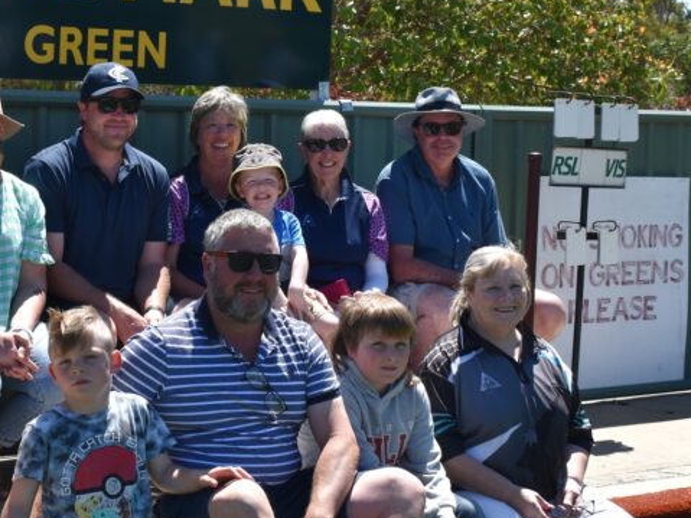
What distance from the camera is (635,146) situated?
9.48m

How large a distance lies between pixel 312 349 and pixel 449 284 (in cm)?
271

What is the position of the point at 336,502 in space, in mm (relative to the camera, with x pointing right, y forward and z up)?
(-25, 4507, -661)

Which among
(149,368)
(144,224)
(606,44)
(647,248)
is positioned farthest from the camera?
(606,44)

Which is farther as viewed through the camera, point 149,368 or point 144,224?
point 144,224

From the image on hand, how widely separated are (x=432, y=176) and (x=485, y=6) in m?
11.7

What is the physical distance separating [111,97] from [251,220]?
76.8 inches

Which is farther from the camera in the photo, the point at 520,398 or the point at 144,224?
the point at 144,224

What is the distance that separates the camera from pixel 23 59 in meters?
7.21

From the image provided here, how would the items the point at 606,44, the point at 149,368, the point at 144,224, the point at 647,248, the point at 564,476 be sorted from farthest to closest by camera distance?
1. the point at 606,44
2. the point at 647,248
3. the point at 144,224
4. the point at 564,476
5. the point at 149,368

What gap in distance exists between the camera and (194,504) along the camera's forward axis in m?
4.41

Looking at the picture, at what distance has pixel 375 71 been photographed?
1919 cm

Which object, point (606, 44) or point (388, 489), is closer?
point (388, 489)

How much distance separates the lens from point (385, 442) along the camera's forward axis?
4931 mm

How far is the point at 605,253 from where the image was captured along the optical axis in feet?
29.3

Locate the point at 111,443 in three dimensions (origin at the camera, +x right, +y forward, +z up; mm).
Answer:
(-609, 4275, -483)

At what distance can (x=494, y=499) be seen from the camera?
5.21m

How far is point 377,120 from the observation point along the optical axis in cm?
835

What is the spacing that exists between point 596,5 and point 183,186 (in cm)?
1426

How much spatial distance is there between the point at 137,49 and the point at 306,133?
1051mm

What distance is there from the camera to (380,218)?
7.22 m

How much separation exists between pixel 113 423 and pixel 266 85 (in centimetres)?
399

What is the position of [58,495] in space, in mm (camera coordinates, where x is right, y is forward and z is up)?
(-739, 4214, -611)
